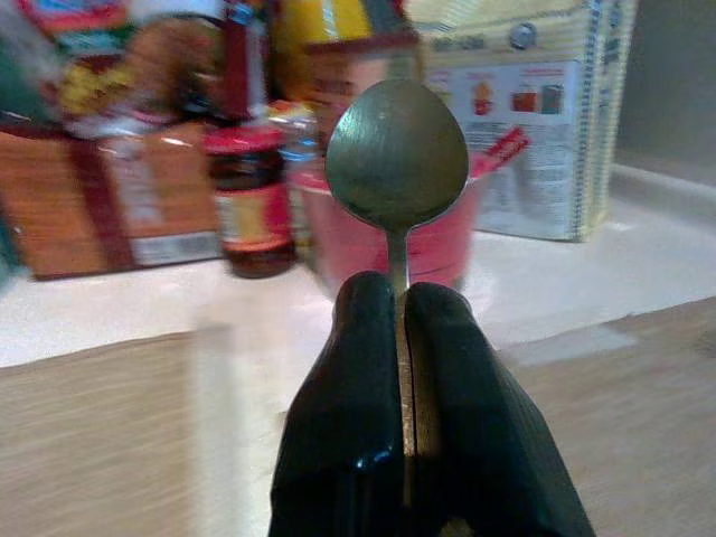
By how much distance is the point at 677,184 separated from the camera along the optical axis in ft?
1.272

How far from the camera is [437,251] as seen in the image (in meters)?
0.281

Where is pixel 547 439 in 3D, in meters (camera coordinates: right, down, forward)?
(0.026, 0.024, 0.064)

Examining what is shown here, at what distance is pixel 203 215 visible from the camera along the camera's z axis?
14.49 inches

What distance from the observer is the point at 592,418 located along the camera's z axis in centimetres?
19.6

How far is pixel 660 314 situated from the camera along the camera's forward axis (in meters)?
0.262

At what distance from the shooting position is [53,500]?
180 millimetres

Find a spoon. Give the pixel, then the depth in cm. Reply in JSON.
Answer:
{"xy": [396, 156], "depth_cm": 13.3}

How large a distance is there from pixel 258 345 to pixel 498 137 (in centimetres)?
24.2

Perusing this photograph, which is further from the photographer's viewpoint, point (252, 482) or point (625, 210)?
point (625, 210)

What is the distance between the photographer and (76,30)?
306 millimetres

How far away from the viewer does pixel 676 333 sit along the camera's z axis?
0.803 feet

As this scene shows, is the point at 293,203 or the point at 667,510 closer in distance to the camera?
the point at 667,510

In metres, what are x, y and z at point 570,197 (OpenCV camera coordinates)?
(0.163, -0.057, 0.353)

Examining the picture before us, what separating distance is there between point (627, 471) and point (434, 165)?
0.457ft

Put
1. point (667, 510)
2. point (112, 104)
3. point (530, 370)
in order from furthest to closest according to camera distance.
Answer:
point (112, 104)
point (530, 370)
point (667, 510)

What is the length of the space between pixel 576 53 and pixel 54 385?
37.6cm

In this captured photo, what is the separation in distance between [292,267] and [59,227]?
185 mm
